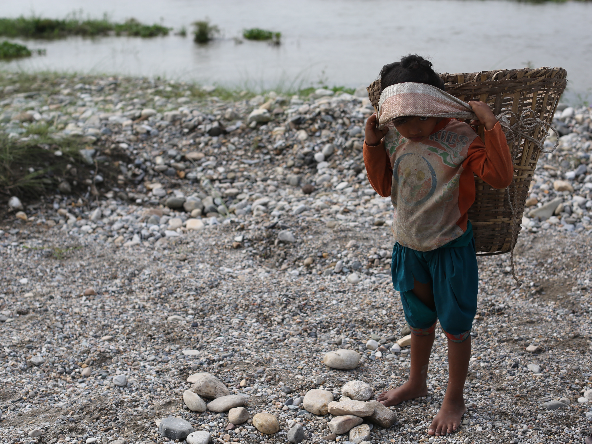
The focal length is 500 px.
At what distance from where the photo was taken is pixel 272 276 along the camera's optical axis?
10.8ft

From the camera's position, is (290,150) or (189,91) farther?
(189,91)

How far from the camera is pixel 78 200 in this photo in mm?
4449

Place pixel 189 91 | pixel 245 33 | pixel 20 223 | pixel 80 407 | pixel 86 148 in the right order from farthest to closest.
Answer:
pixel 245 33, pixel 189 91, pixel 86 148, pixel 20 223, pixel 80 407

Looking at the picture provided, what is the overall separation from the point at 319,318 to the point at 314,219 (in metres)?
1.16

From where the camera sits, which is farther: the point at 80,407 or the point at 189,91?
the point at 189,91

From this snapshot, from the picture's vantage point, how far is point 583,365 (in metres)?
2.31

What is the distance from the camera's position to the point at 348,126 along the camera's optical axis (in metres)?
5.06

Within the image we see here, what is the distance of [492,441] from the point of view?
189 centimetres

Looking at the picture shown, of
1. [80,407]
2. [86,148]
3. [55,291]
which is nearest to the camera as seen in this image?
[80,407]

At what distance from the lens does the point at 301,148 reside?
16.6 feet

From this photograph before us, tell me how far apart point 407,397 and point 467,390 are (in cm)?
29

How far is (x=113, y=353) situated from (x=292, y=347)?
912 millimetres

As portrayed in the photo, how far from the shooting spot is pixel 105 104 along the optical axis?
696cm

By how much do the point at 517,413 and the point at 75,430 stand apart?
180 centimetres

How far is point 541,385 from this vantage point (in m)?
2.22

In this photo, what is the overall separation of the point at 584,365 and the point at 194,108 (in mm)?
5152

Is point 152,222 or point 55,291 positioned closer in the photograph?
point 55,291

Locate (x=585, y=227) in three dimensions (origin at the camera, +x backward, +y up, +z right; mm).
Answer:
(-3568, -41, 2087)

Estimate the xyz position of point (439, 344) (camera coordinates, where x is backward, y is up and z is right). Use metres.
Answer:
(-2.57, -0.64, 0.74)

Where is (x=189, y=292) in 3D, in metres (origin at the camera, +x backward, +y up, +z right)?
(-3.12, -0.44, -0.66)

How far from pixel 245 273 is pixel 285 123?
256 centimetres

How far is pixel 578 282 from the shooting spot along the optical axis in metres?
2.96
